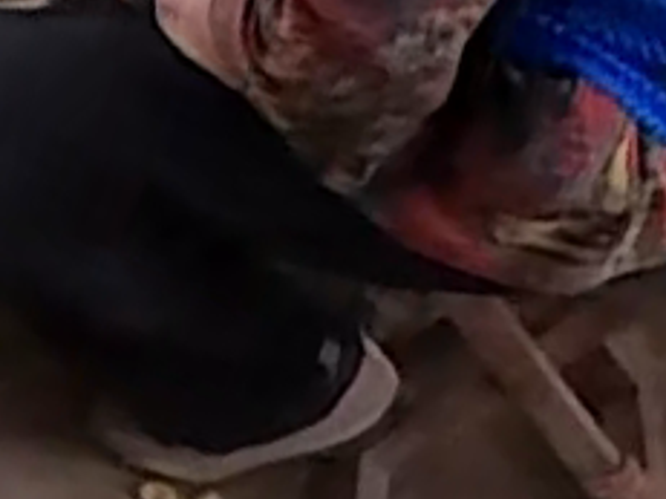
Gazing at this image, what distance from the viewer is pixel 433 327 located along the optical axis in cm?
109.8

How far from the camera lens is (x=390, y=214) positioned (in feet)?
2.871

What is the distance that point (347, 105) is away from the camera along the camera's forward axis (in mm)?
825

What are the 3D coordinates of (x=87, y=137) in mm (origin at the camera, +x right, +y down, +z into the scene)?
(-133, -61, 866)

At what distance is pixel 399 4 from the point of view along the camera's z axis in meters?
0.812

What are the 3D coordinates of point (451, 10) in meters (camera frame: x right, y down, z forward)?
(0.058, -0.119, 0.812)

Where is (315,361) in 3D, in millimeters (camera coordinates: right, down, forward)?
(-12, 72, 1042)

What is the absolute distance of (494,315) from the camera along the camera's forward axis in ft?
3.306

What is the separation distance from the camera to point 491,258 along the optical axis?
88.2 cm

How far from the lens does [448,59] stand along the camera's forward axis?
2.685 feet

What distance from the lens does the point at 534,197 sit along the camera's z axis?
33.41 inches

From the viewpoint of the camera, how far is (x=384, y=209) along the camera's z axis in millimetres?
874

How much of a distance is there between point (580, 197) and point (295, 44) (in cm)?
16.5
